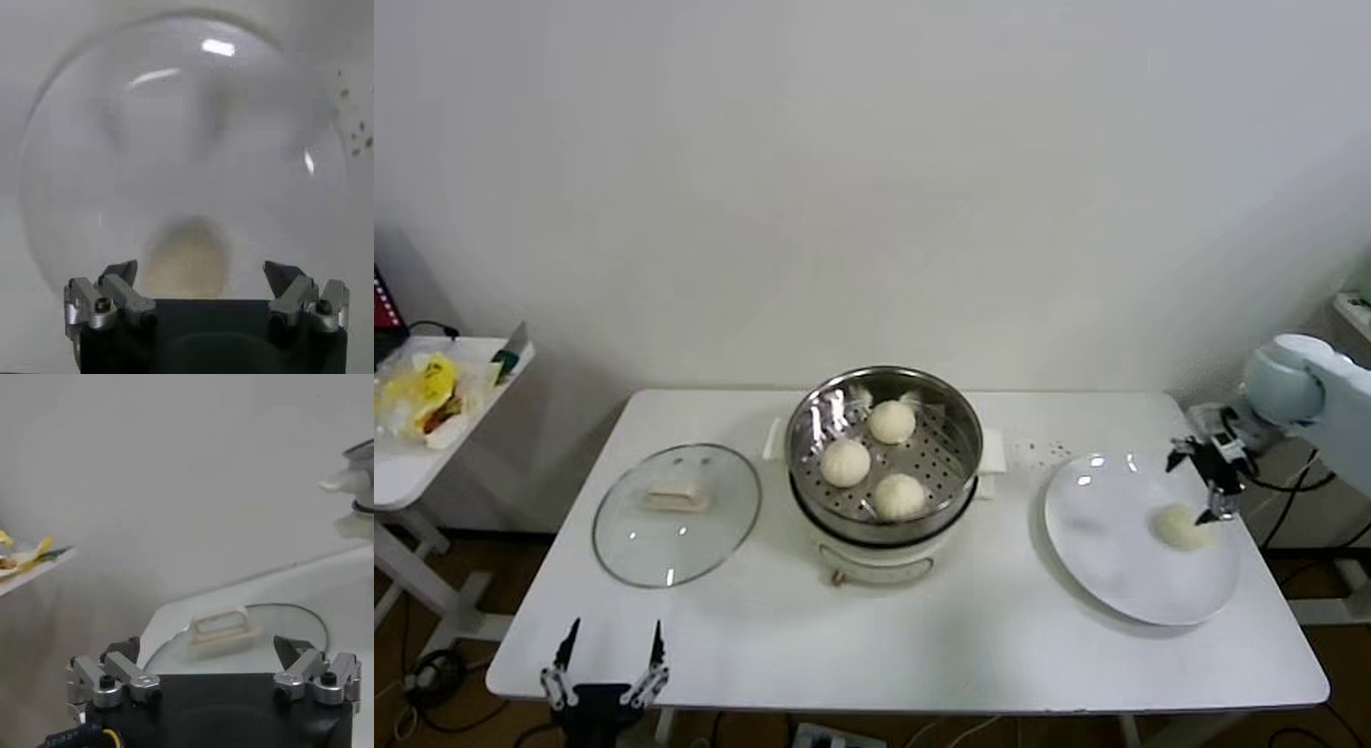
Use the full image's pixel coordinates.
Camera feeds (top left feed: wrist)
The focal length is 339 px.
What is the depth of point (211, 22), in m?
0.308
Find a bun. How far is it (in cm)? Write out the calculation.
Location: (184, 258)
Edge pixels: (150, 258), (225, 258)
Span in pixels = 225 - 150 = 75 px
Real span ≈ 7.8 cm
Depth = focal length * real span / span in pixels = 339 * 7.8 / 75 = 35.3 cm
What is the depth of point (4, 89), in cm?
31.4
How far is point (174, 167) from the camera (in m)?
0.337
